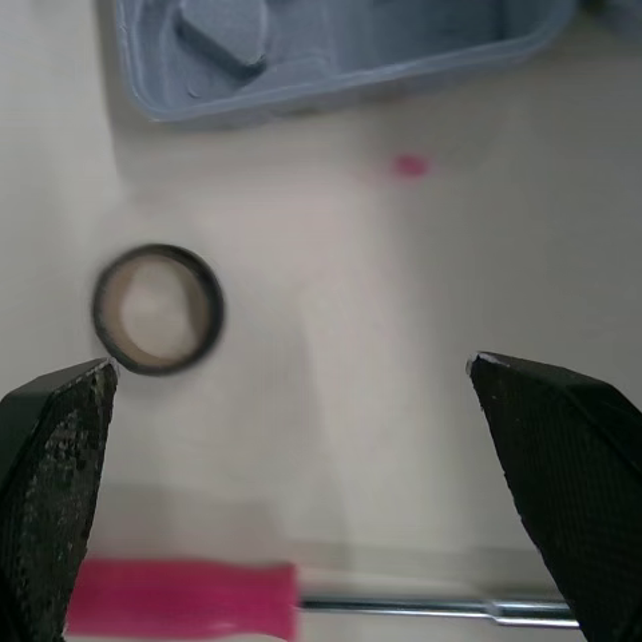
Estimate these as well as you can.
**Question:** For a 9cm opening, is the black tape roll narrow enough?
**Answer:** Yep.

